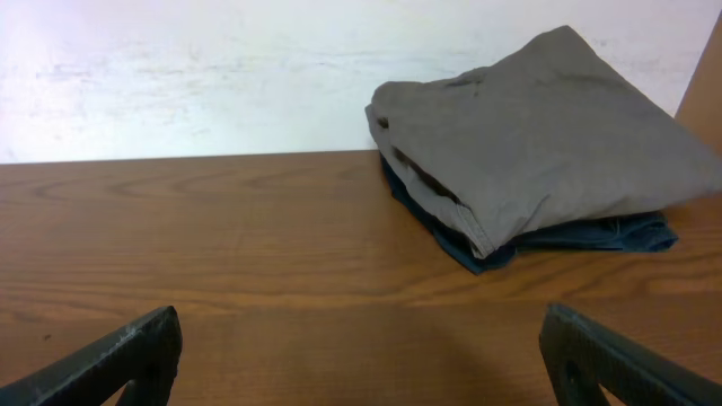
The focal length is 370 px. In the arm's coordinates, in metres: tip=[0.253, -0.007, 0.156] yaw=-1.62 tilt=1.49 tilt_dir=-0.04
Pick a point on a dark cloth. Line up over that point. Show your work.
Dark cloth: at (637, 232)
Spot straight below the gripper: below the image
Error right in the image ≈ 0.279 m
Error up in the image ≈ 0.248 m
Image right, in the arm's axes = (cos(yaw), sin(yaw)) = (cos(-1.62), sin(-1.62)) = (-0.049, -0.999)
Image up, in the arm's axes = (-sin(yaw), cos(yaw)) = (0.999, -0.049)
Move = error right × image right + error up × image up = 0.279 × (-0.049, -0.999) + 0.248 × (0.999, -0.049) = (0.234, -0.291) m
Goal = tip + move = (0.253, -0.007) + (0.234, -0.291) = (0.487, -0.298) m
Distance to move = √(0.234² + (-0.291)²) = 0.373 m
Lined up to begin with (within 0.02 m)? 0.373 ≥ 0.02, so no
